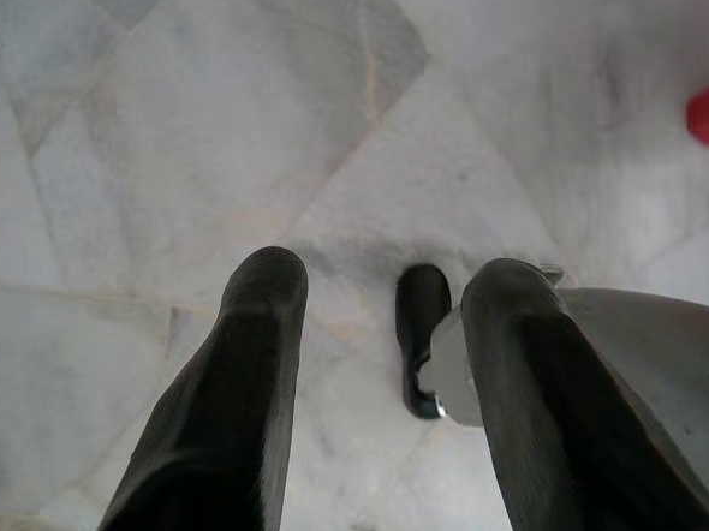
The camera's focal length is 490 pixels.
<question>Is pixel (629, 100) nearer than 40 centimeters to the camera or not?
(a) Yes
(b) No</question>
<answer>(b)</answer>
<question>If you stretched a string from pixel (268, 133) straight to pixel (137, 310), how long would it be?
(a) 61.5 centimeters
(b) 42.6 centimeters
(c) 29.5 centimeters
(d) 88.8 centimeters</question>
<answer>(c)</answer>
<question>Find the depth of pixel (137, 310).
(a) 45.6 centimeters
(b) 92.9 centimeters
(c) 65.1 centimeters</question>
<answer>(c)</answer>
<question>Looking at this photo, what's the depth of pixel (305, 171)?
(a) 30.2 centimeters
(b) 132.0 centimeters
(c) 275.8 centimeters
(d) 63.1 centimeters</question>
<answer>(d)</answer>
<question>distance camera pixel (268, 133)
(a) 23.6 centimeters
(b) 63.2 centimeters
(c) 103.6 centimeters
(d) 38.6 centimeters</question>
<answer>(b)</answer>
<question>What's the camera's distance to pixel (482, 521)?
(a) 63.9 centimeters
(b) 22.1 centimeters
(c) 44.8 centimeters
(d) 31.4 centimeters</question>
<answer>(a)</answer>
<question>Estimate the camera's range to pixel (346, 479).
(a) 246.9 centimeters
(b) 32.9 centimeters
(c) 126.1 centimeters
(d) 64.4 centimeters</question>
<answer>(d)</answer>
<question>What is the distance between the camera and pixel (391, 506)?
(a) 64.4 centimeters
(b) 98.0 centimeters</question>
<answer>(a)</answer>
